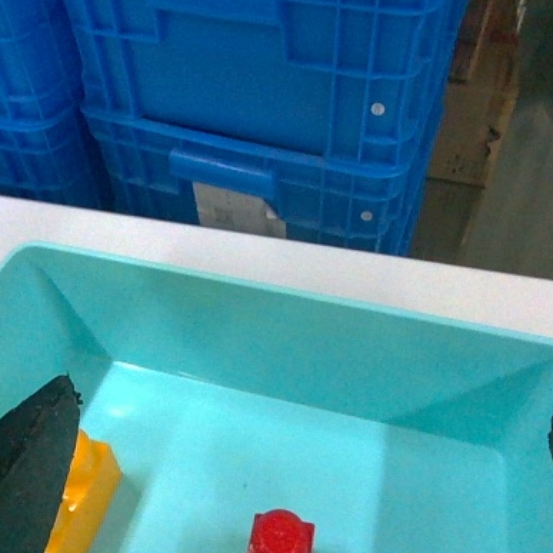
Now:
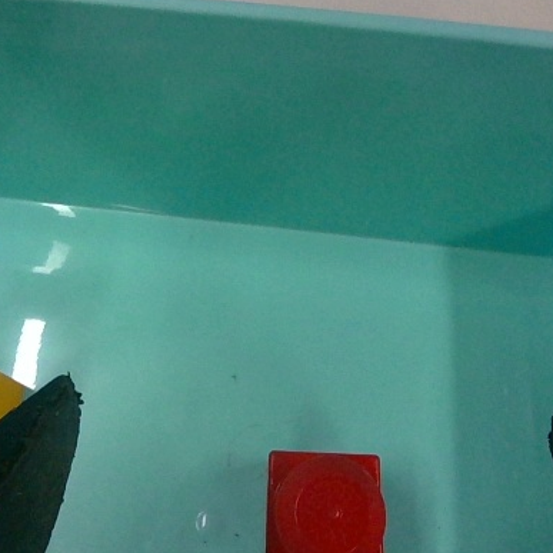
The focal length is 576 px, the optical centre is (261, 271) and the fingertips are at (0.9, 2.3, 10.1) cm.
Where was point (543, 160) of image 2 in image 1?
[432, 374]
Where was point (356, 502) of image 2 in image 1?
[293, 530]
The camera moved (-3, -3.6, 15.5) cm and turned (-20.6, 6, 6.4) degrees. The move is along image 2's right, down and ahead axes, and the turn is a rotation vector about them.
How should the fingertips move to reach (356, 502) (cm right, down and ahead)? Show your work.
Match in image 1: (293, 530)
Lens distortion: small
Corrected for the turn = (293, 530) rotated by (20.6, -6, -6.4) degrees = (247, 306)
Disparity in y = 306 − 502 = -196 px
Pixels from centre = 306 − 271 = 35 px
Depth = (focal length × move down − pixels from centre × move ahead) ÷ disparity = (576 × (-3.6) − 35 × 15.5) ÷ (-196) = (-2073.6 − 542.5) ÷ (-196) = -2616.1 ÷ (-196) = 13.3 cm
Right of the camera = (x − centre x) × depth ÷ focal length = (356 − 261) × 13.3 ÷ 576 = 2.2 cm
Down from the camera = (y − centre y) × depth ÷ focal length = (502 − 271) × 13.3 ÷ 576 = 5.3 cm
From the fingertips = (right, down, depth) − fingertips = (2.2, 5.3, 13.3) − (0.9, 2.3, 10.1) = (1.3, 3.0, 3.2) cm
Would the fingertips close on that exact spot? no
